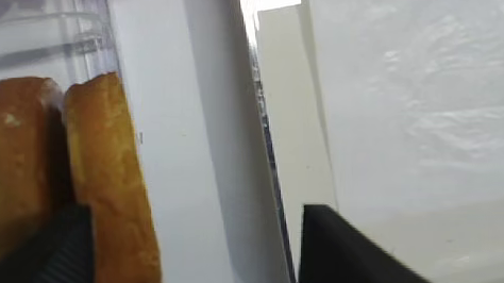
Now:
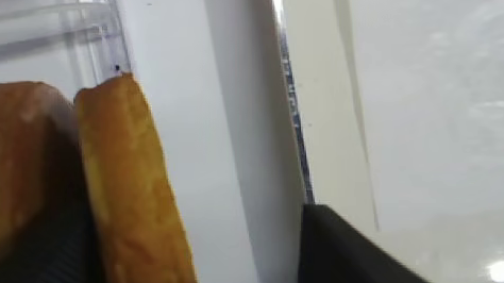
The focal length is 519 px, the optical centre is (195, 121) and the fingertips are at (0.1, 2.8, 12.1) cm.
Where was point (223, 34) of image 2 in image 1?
[202, 48]
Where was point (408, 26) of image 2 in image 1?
[365, 45]
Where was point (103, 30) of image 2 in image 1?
[98, 42]
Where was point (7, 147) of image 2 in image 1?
[30, 119]
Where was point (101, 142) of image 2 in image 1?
[83, 122]
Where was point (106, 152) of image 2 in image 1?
[86, 130]
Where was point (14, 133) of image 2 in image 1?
[34, 109]
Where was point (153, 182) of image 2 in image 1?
[123, 153]
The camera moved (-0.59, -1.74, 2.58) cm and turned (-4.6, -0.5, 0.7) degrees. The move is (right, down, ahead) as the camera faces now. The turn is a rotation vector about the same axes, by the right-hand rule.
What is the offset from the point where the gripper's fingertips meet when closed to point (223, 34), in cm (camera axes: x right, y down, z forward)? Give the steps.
In image 1: (202, 48)
Lens distortion: small
Without the rotation = (202, 48) rotated by (4.6, 0.5, -0.7) degrees = (206, 5)
Parallax in y = 5 - 34 = -29 px
Pixels from centre = 5 - 121 = -116 px
Depth = (focal length · move down - pixels from centre · move ahead) / parallax = (519 · (-1.74) - (-116) · 2.58) / (-29) = (-903.06 - (-299.28)) / (-29) = -603.78 / (-29) = 20.8 cm
Right of the camera = (x - centre x) · depth / focal length = (223 - 195) · 20.8 / 519 = 1.1 cm
Down from the camera = (y - centre y) · depth / focal length = (34 - 121) · 20.8 / 519 = -3.5 cm
Offset = (right, down, depth) - fingertips = (1.1, -3.5, 20.8) - (0.1, 2.8, 12.1) = (1.0, -6.3, 8.7) cm
If I closed now, would that point be between the fingertips? no
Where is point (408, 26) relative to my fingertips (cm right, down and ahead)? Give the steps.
In image 1: (365, 45)
Lens distortion: small
Without the rotation = (365, 45) rotated by (4.6, 0.5, -0.7) degrees = (371, -1)
Parallax in x = 371 - 408 = -37 px
Pixels from centre = 371 - 195 = 176 px
Depth = (focal length · move right - pixels from centre · move ahead) / parallax = (519 · (-0.59) - 176 · 2.58) / (-37) = (-306.21 - 454.08) / (-37) = -760.29 / (-37) = 20.5 cm
Right of the camera = (x - centre x) · depth / focal length = (408 - 195) · 20.5 / 519 = 8.4 cm
Down from the camera = (y - centre y) · depth / focal length = (26 - 121) · 20.5 / 519 = -3.8 cm
Offset = (right, down, depth) - fingertips = (8.4, -3.8, 20.5) - (0.1, 2.8, 12.1) = (8.3, -6.6, 8.4) cm
If I closed now, would that point be between the fingertips? no
